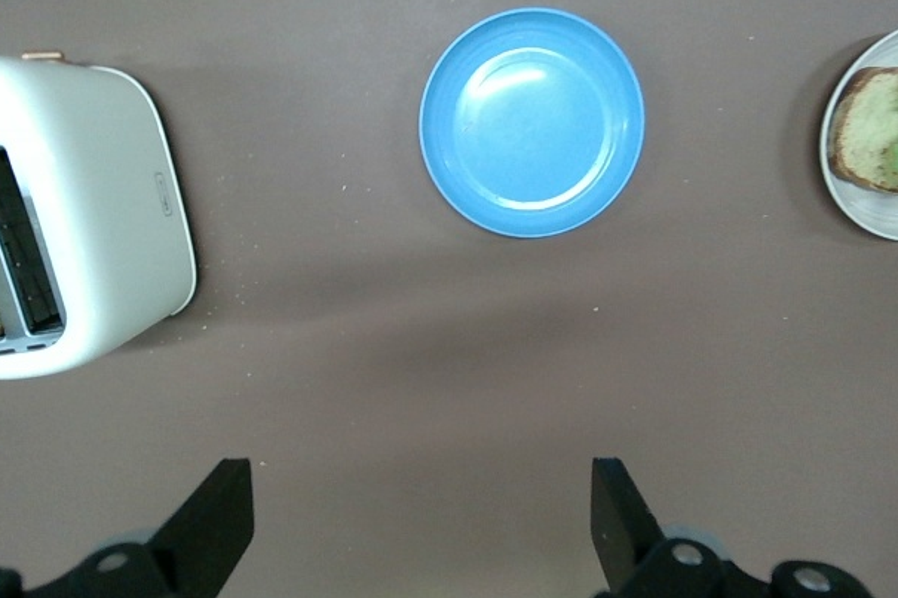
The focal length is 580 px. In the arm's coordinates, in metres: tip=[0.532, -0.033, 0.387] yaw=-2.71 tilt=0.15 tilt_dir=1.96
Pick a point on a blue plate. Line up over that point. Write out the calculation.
Blue plate: pixel (533, 101)
Going straight down, the gripper lands at: (451, 219)
Offset right in the image: about 0.076 m
Offset up in the image: about 0.107 m
Image right, in the arm's axes = (cos(yaw), sin(yaw)) = (cos(-2.71), sin(-2.71)) = (-0.908, -0.418)
Image up, in the arm's axes = (-sin(yaw), cos(yaw)) = (0.418, -0.908)
Move = offset right * image right + offset up * image up = 0.076 * (-0.908, -0.418) + 0.107 * (0.418, -0.908) = (-0.024, -0.129) m
Goal = tip + move = (0.532, -0.033) + (-0.024, -0.129) = (0.508, -0.162) m
Length of the move = sqrt((-0.024)^2 + (-0.129)^2) = 0.131 m
Lined up already (within 0.02 m)? 0.131 >= 0.02, so no
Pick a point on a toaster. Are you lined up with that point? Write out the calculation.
Toaster: pixel (88, 257)
Going straight down, the gripper lands at: (451, 219)
Offset right in the image: about -0.249 m
Offset up in the image: about 0.007 m, ignoring height (the point only appears below the landing spot because of the viewpoint)
Image right, in the arm's axes = (cos(yaw), sin(yaw)) = (cos(-2.71), sin(-2.71)) = (-0.908, -0.418)
Image up, in the arm's axes = (-sin(yaw), cos(yaw)) = (0.418, -0.908)
Move = offset right * image right + offset up * image up = -0.249 * (-0.908, -0.418) + 0.007 * (0.418, -0.908) = (0.229, 0.098) m
Goal = tip + move = (0.532, -0.033) + (0.229, 0.098) = (0.761, 0.065) m
Length of the move = sqrt(0.229^2 + 0.098^2) = 0.249 m
Lined up (within 0.02 m)? 0.249 >= 0.02, so no
